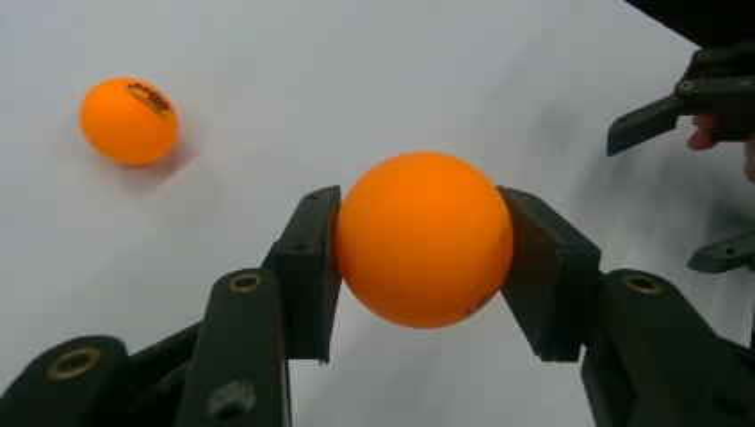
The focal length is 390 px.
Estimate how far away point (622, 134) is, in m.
0.221
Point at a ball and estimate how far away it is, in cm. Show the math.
Position in the image: (127, 111)
Edges: (129, 79), (129, 164)
Size in pixels = 164 - 79 = 85 px
Real size: about 3.9 cm
Depth = focal length * real size / size in pixels = 390 * 3.9 / 85 = 17.9 cm
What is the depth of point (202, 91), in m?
0.223
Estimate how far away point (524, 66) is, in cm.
29.5
